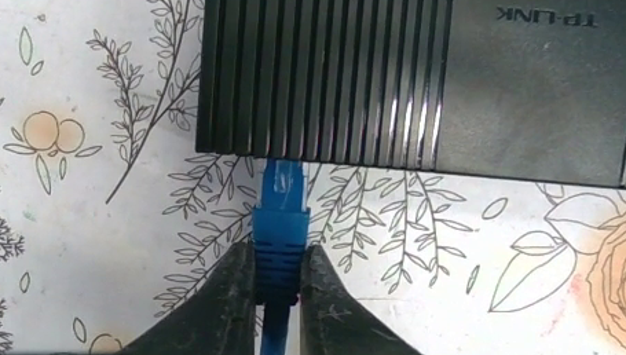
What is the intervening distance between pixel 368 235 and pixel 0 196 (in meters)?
0.097

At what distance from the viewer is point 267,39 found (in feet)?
0.409

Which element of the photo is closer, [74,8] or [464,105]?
[464,105]

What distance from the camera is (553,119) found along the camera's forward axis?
0.125 metres

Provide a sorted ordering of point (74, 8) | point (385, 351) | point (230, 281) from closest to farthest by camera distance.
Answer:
1. point (385, 351)
2. point (230, 281)
3. point (74, 8)

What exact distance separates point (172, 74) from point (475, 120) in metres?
0.075

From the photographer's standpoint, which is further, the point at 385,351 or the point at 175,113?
the point at 175,113

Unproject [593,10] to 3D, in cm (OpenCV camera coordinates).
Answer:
(5.7, -3.4, 12.2)

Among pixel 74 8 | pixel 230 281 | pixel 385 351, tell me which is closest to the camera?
pixel 385 351

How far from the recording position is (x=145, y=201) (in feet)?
0.499

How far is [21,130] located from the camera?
0.494 feet

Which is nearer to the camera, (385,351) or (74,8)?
(385,351)

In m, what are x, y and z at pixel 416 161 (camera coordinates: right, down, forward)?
(0.022, -0.003, 0.127)

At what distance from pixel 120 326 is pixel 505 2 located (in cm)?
12.2

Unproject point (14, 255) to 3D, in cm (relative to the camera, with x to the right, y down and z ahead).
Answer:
(-8.0, 2.1, 15.3)

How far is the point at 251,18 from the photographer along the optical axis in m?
0.124

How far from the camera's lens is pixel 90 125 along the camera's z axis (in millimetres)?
150

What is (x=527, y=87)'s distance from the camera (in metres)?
0.124

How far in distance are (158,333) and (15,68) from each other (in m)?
0.096

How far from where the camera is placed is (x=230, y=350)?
84 millimetres

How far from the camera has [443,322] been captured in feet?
0.506

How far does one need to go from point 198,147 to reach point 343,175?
1.56 inches

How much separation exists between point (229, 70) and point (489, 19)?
55mm
